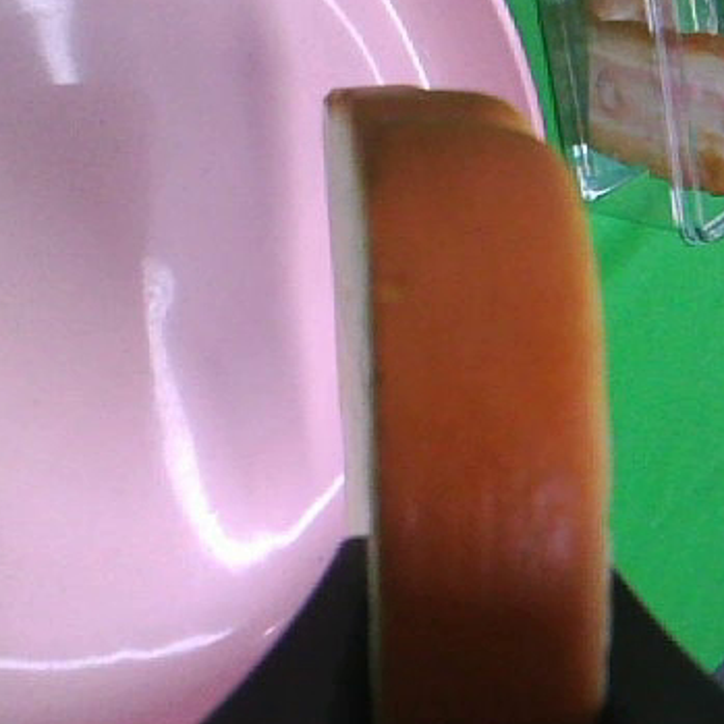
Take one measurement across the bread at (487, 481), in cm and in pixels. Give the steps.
Physical span ≈ 1.8 cm
Endpoints: (370, 490), (608, 472)
Span in pixels = √((608 - 370)² + (490 - 472)²) = 239 px
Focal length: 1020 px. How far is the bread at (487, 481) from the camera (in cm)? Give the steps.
Depth = focal length · physical span / span in pixels = 1020 · 1.8 / 239 = 7.7 cm
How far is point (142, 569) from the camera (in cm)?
23.3
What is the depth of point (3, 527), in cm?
21.0
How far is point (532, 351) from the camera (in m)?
0.07
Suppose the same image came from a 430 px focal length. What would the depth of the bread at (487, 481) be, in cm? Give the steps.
Depth = focal length · physical span / span in pixels = 430 · 1.8 / 239 = 3.2 cm
